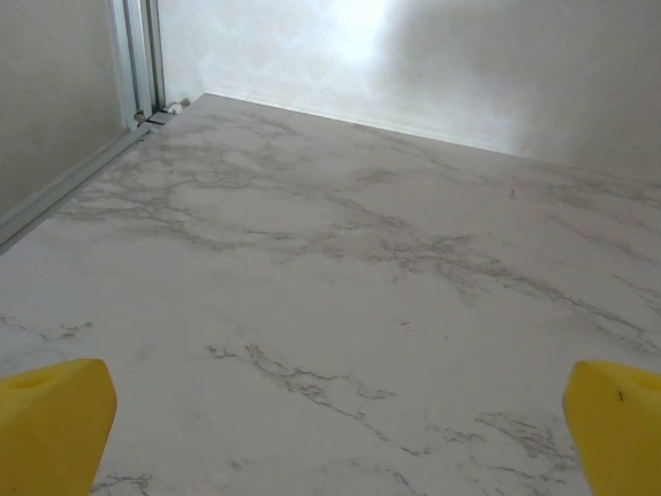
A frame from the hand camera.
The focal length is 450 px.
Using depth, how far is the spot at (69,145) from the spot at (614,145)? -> about 532 mm
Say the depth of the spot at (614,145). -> about 454 mm
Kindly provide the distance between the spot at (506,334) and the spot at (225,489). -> about 178 mm
